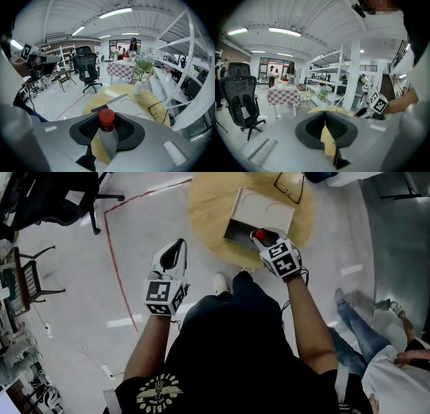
Quick one: depth of the point at [67, 66]?
A) 0.99 metres B) 2.81 metres C) 1.67 metres D) 4.71 metres
B) 2.81 metres

Now find how far the point at [67, 66] is from the box at [129, 104].
A) 1.81 metres B) 4.11 metres C) 2.72 metres
B) 4.11 metres

For this image, determine the depth of the box at [129, 104].
A) 0.24 metres B) 0.15 metres
A) 0.24 metres

In this image, which is closer: the point at [70, 54] or the point at [90, 73]?
A) the point at [90, 73] B) the point at [70, 54]
A) the point at [90, 73]

Let me know the depth of the point at [67, 82].
A) 1.12 metres B) 2.01 metres C) 3.63 metres
B) 2.01 metres

Compute the depth difference, the point at [70, 87] minus the point at [77, 60].
A) 0.84 metres B) 1.77 metres C) 0.40 metres
A) 0.84 metres

Quick check: how far is the point at [70, 54] from the point at [70, 87]?
A) 0.43 metres B) 1.25 metres C) 2.15 metres D) 0.73 metres
C) 2.15 metres

How much distance lies between the point at [90, 73] and the point at [67, 82], point to point?
A) 1.71 metres B) 3.28 metres
A) 1.71 metres

